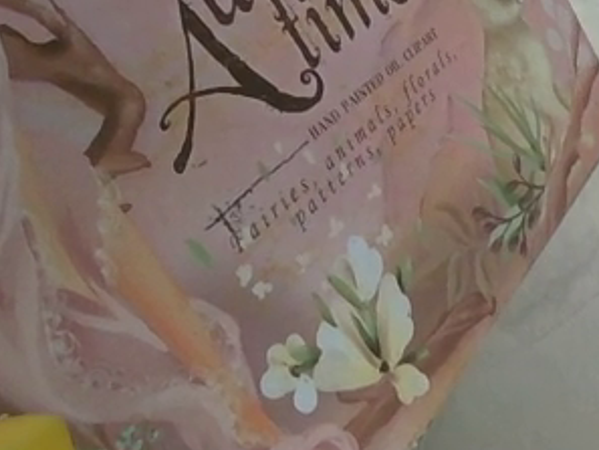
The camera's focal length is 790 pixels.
Q1. So how far away from us is point x=519, y=91 in this picture?
[A] 0.363 m
[B] 0.188 m
[C] 0.097 m
[D] 0.050 m
A1. [B] 0.188 m

Q2. Am I right that point x=360, y=384 is closer to the camera than point x=505, y=348, or not?
[A] No
[B] Yes
A2. [B] Yes

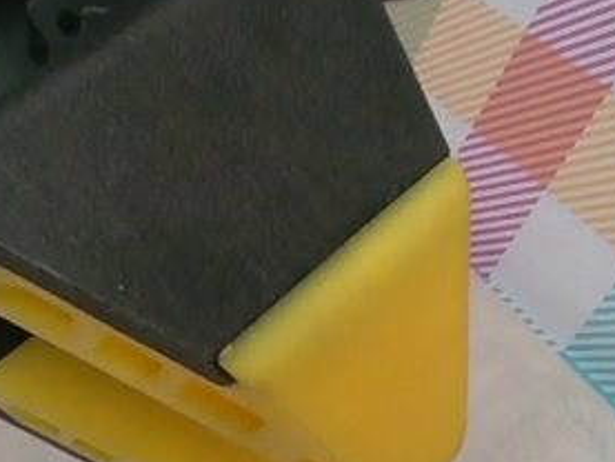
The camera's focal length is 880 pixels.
Q3. So how far away from us is point x=605, y=101 in this picture?
[A] 1.176 m
[B] 0.653 m
[C] 0.363 m
[D] 0.201 m
A3. [B] 0.653 m

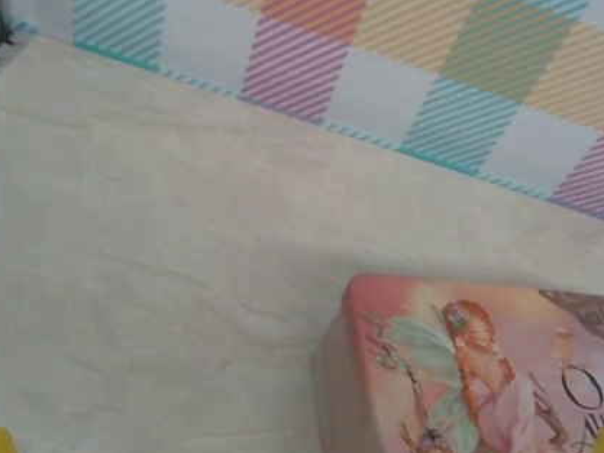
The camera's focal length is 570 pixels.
Q4. So how far away from us is point x=465, y=25 in this picture?
[A] 2.075 m
[B] 0.504 m
[C] 1.023 m
A4. [B] 0.504 m

